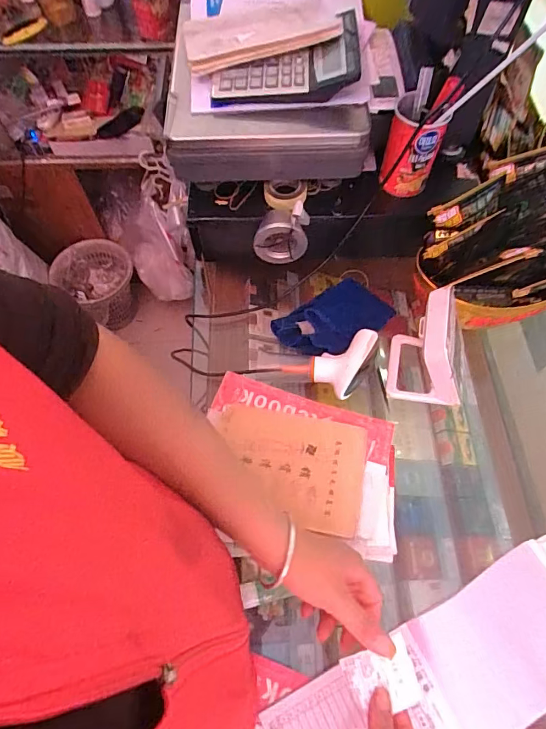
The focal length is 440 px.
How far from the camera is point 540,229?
22.45 inches

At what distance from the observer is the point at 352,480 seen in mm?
506

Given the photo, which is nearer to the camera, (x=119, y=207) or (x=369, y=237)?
(x=369, y=237)

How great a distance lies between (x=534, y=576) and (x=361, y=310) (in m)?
0.368

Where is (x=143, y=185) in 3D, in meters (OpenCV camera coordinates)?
(-0.395, -0.546, 1.342)

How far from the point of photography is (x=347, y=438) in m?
0.523

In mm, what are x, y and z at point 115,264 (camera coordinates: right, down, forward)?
(-568, -359, 1581)

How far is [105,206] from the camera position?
1.616m

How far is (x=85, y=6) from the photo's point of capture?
1.055 m

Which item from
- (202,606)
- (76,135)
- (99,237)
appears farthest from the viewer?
(99,237)

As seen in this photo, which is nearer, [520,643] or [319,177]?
[520,643]

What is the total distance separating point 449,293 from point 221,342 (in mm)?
358

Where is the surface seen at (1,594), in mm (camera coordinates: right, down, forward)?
(-84, 71, 136)

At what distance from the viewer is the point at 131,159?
1272mm

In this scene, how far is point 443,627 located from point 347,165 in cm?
55.8

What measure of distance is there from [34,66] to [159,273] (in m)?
0.657

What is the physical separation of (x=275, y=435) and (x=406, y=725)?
29.3 centimetres

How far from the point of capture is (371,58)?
630 millimetres

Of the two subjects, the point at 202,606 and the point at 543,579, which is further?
the point at 543,579

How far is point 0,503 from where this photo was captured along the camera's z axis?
0.490ft

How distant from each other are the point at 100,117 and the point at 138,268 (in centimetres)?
47.1

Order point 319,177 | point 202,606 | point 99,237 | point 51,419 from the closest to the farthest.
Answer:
point 51,419, point 202,606, point 319,177, point 99,237

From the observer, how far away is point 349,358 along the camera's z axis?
1.853 ft
